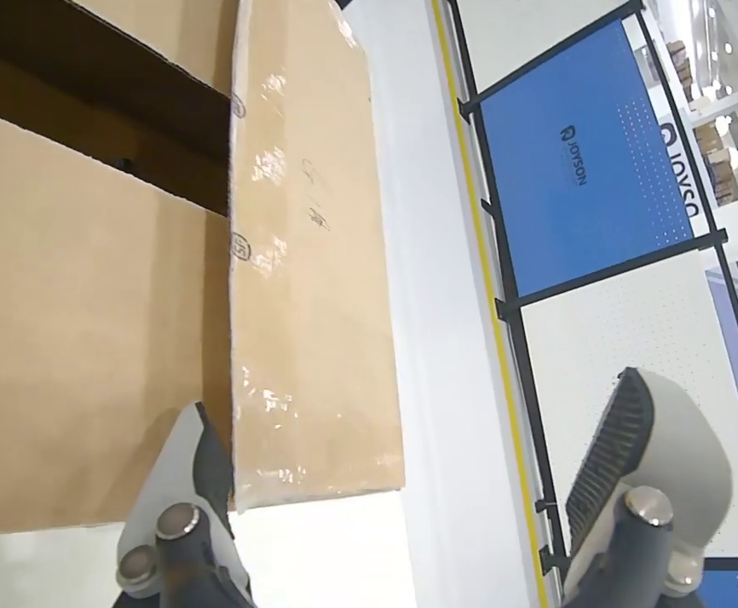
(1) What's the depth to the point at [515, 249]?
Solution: 100 inches
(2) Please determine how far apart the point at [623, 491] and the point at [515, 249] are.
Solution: 104 inches
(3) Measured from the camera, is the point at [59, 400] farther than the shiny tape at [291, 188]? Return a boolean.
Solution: false
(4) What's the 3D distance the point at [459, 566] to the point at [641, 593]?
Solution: 67 inches
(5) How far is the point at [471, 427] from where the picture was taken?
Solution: 70 inches
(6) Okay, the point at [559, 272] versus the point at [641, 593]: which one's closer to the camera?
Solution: the point at [641, 593]
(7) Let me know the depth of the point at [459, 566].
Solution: 56 inches
